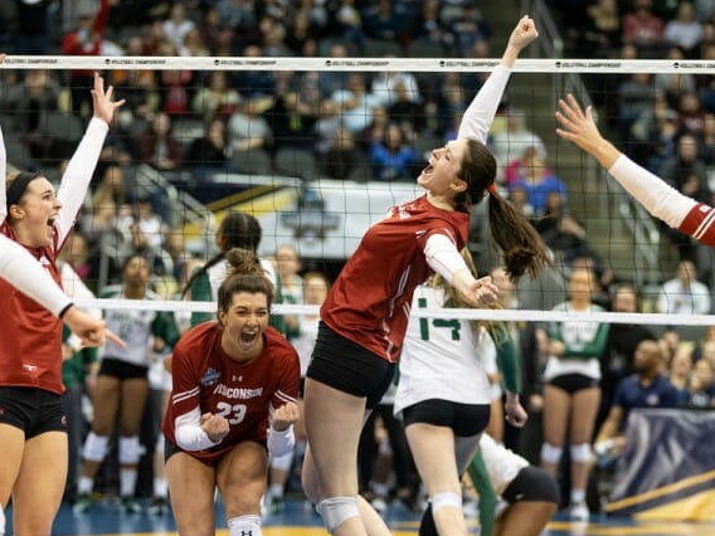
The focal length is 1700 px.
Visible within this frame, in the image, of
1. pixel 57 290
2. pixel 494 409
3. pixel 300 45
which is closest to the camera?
pixel 57 290

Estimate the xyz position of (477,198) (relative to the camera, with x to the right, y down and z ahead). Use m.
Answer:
(0.54, -0.32, 7.71)

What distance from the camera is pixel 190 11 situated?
74.5 ft

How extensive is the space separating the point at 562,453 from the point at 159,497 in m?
4.16

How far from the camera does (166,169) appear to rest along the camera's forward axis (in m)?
19.1

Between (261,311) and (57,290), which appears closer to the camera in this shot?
(57,290)

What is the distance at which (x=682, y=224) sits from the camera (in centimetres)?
671

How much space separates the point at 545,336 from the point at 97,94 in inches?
390

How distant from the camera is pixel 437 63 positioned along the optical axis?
383 inches

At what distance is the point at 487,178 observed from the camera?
301 inches

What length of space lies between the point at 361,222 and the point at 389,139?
3.04ft

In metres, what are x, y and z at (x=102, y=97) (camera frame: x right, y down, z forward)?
(-1.24, -0.83, 8.24)

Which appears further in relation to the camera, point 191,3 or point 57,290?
point 191,3

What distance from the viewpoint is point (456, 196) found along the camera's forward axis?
7652 millimetres

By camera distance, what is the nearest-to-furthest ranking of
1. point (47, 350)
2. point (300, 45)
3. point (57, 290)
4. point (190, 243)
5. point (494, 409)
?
point (57, 290) < point (47, 350) < point (494, 409) < point (190, 243) < point (300, 45)

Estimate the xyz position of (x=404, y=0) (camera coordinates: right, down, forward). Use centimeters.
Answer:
(65, -370, 2358)

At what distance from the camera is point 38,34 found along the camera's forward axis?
72.0 feet

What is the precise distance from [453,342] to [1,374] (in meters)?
3.36

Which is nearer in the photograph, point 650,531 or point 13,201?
point 13,201

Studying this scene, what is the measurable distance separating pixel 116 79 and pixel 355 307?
12714 mm

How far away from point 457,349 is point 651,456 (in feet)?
25.7

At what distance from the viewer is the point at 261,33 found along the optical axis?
22120 millimetres

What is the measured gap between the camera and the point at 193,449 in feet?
25.0
